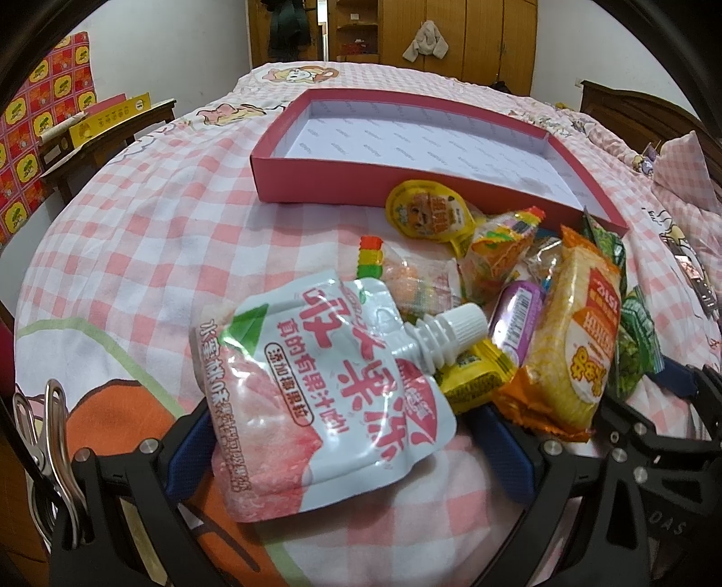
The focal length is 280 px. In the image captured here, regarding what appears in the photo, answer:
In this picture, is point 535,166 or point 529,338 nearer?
point 529,338

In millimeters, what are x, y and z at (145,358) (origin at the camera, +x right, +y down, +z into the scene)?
(-96, 24, 103)

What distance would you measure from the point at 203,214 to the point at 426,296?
143 millimetres

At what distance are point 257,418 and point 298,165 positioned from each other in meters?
0.12

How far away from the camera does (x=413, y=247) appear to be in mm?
141

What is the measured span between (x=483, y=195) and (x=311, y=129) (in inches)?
6.88

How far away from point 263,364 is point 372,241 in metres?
0.08

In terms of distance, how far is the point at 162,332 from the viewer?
0.364 feet

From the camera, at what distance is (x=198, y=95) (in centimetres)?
146.4

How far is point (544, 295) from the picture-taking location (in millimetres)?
108

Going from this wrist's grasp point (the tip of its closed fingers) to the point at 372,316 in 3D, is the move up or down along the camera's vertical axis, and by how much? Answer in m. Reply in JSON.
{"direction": "up", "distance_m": 0.032}

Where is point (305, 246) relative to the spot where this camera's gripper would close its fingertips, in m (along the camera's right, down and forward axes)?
(-0.022, -0.067, 0.010)

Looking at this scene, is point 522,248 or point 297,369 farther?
point 522,248

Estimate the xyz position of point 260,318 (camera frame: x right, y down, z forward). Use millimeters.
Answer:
(-26, 3, 79)

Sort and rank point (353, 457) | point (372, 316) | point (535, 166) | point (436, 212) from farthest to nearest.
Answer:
point (535, 166) > point (436, 212) > point (372, 316) > point (353, 457)

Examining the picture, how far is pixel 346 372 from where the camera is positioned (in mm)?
74

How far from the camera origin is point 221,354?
7.2 cm

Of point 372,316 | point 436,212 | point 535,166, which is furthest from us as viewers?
point 535,166

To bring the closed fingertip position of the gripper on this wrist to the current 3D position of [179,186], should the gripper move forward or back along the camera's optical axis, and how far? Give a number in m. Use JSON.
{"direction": "forward", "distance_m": 0.030}

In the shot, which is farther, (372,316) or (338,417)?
(372,316)

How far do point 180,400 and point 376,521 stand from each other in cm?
8.8

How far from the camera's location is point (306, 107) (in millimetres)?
220

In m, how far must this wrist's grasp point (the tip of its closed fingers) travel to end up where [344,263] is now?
0.06

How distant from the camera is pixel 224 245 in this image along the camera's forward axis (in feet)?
0.46

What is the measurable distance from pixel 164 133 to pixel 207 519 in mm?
420

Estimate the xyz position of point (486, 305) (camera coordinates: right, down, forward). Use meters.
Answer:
(0.062, -0.002, 0.115)

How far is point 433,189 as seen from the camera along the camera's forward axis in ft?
0.41
